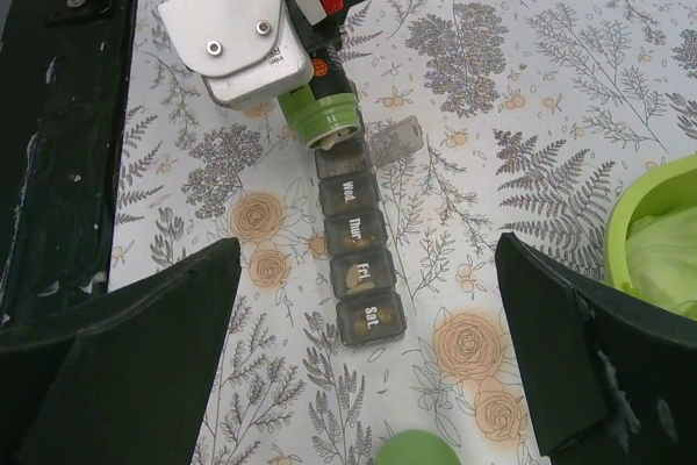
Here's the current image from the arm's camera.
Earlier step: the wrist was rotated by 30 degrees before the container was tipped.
State the lateral offset of the uncapped bottle @ (320, 116) with respect to the gripper tips. (Unit: centimeters) Tell me briefly.
Roughly 3.2 cm left.
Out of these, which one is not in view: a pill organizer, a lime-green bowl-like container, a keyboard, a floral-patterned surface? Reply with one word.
Keyboard
how far in front of the tool tip is the uncapped bottle @ (320, 116), along the approach
(Unit: centimeters) Tell me briefly.
Approximately 13.7 cm.
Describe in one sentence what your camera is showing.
A gripper is holding a green container with a dark label tipped over an open compartment of a weekly pill organizer, on a surface with a floral pattern.
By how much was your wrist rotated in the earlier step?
My wrist was rotated by 30 degrees.
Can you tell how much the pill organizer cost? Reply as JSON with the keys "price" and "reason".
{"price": null, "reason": "The price can't be told from the photo."}
